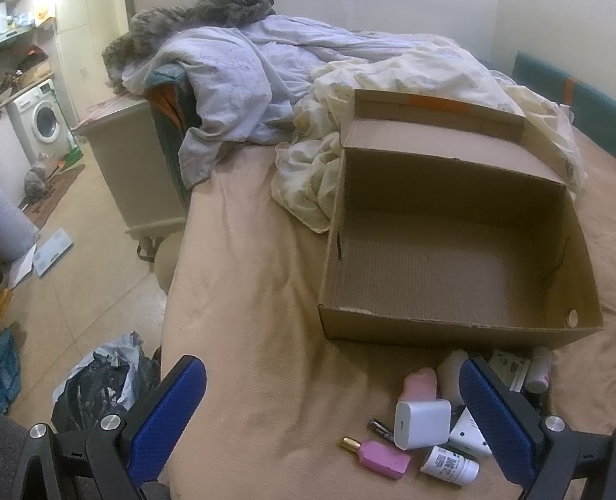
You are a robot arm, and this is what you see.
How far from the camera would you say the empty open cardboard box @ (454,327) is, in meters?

It's about 0.215 m away.

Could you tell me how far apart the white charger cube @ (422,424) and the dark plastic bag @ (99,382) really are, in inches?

My estimate is 29.0 in.

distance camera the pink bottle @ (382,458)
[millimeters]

It's roughly 204 mm from the lens.

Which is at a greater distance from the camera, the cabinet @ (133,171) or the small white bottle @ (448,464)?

I'd go with the cabinet.

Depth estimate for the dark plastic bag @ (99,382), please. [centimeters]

I'd say 56.8 cm.

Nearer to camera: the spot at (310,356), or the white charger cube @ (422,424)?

The white charger cube @ (422,424), by the look of it.

